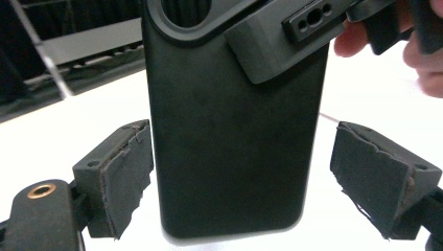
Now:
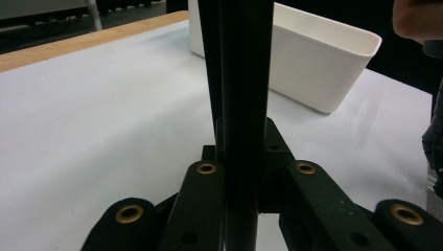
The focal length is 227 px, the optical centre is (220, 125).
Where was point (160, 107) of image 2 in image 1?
hidden
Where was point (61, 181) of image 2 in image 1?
hidden
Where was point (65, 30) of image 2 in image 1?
[136, 58]
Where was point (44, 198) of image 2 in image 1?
hidden
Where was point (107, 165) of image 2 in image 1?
hidden
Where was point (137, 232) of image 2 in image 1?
on the gripper
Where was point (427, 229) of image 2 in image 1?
on the gripper
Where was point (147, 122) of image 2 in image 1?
hidden
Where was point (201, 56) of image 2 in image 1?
hidden
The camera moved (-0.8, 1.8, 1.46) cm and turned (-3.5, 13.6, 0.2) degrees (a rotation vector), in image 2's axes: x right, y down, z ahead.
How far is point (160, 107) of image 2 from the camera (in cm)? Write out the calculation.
Same point in image 1: hidden, so can't triangulate
Depth ≈ 28.9 cm
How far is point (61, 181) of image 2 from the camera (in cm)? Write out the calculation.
Same point in image 1: hidden, so can't triangulate
Depth ≈ 20.0 cm
